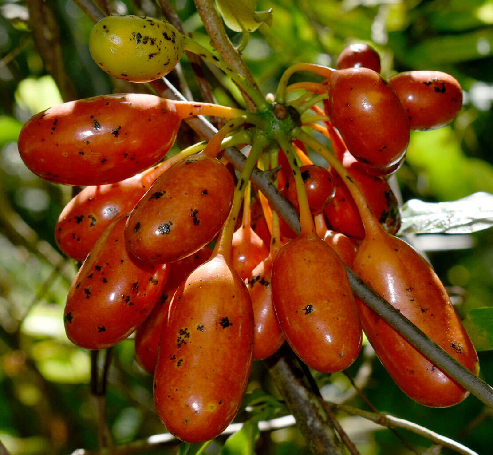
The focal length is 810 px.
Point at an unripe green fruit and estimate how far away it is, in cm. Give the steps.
Location: (136, 47)
Opposite edges: (89, 41), (182, 52)
Size in the image = sqrt((182 - 89)^2 + (52 - 41)^2) = 94 px
Real size ≈ 1.3 cm
Distance = focal length * real size / size in the image = 810 * 1.3 / 94 = 11.2 cm
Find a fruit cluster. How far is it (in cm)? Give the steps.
Location: (204, 205)
Opposite edges: (21, 154), (446, 295)
Size in the image = sqrt((446 - 21)^2 + (295 - 154)^2) = 448 px
Real size ≈ 6.5 cm
Distance = focal length * real size / size in the image = 810 * 6.5 / 448 = 11.8 cm
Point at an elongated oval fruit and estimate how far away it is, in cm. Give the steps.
Location: (204, 352)
Opposite edges: (189, 441), (222, 256)
Size in the image = sqrt((222 - 189)^2 + (441 - 256)^2) = 188 px
Real size ≈ 2.5 cm
Distance = focal length * real size / size in the image = 810 * 2.5 / 188 = 10.8 cm
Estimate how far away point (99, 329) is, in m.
0.12
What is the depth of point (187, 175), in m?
0.11
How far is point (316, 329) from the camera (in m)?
0.11
